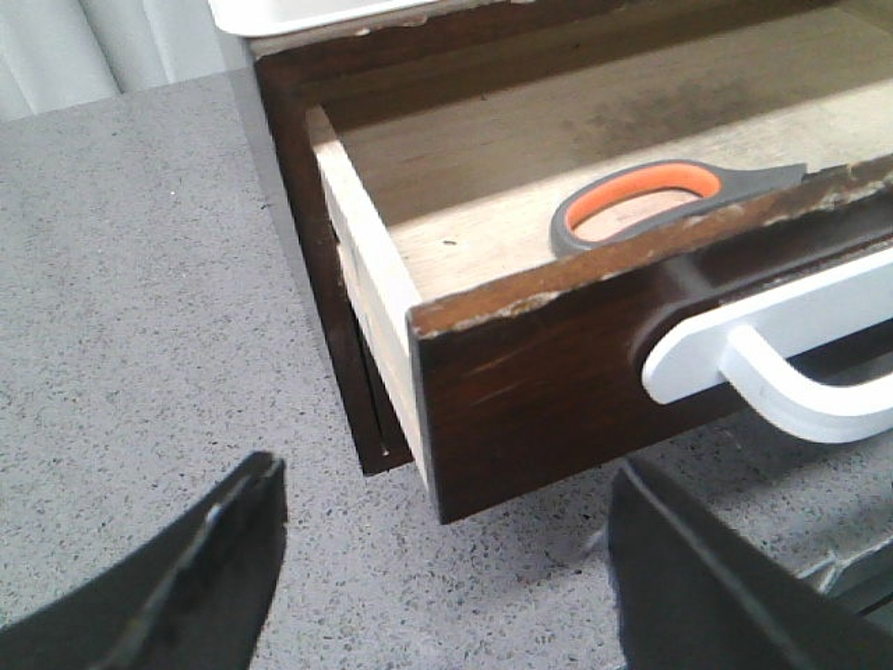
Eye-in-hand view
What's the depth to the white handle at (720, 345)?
Approximately 166 mm

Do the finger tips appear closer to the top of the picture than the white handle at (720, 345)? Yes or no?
No

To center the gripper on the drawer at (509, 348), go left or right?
Right

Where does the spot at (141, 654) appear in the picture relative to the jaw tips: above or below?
Below

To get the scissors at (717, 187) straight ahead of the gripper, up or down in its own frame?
Up

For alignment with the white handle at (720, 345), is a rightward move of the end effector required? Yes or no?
Yes

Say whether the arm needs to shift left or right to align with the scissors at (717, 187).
Right

